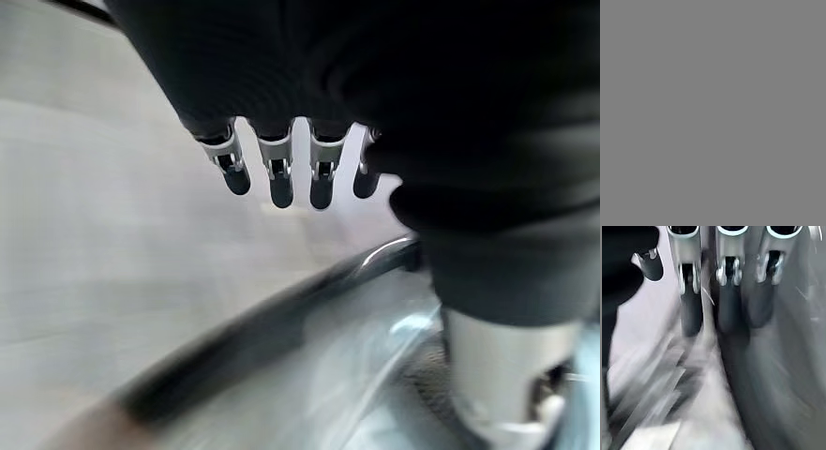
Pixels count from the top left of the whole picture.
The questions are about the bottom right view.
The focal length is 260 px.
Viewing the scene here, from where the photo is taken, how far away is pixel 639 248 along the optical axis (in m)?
0.061

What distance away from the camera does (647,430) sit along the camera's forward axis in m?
0.150

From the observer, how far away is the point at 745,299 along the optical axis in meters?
0.165

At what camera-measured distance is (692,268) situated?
0.138 meters

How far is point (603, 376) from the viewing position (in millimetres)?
76

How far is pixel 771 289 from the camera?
0.156 metres

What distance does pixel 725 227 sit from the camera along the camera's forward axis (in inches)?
5.03

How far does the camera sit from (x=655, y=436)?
15.1 centimetres

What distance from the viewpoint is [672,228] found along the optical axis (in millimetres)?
117
